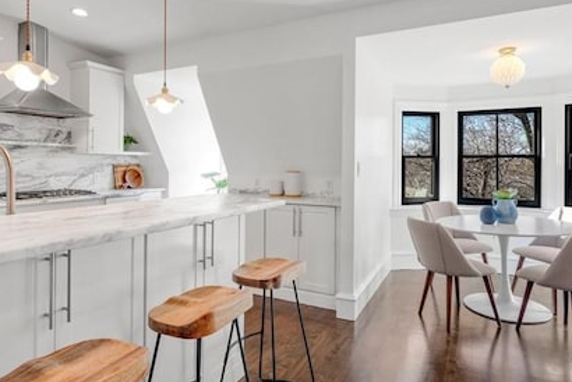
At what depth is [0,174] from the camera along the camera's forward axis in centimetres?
394

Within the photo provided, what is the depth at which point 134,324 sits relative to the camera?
1652mm

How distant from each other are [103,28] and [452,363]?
4246mm

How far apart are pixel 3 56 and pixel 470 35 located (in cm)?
449

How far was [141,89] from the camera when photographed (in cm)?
473

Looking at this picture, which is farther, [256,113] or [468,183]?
[468,183]

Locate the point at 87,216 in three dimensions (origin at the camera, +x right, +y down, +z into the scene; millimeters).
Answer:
(-837, 105, 1625)

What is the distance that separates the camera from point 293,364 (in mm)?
2587

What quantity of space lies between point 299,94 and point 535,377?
8.73 ft

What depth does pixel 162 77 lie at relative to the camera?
4.61 meters

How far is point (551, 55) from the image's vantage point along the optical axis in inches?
147

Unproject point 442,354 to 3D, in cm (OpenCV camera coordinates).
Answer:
(104, 108, 276)

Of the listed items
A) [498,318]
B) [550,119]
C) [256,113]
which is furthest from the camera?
[550,119]

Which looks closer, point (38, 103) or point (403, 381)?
point (403, 381)

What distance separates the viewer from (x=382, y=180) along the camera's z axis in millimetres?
4574

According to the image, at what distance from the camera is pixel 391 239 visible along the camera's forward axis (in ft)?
16.5

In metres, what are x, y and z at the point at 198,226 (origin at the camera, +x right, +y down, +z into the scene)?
(-0.45, 0.18, 2.02)

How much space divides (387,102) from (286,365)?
10.5 ft

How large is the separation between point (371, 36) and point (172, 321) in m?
2.77

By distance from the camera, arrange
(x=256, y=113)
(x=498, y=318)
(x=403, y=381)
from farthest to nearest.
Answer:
(x=256, y=113)
(x=498, y=318)
(x=403, y=381)

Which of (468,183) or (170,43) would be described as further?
(468,183)

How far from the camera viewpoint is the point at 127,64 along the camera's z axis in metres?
4.68

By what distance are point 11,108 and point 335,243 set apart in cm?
327
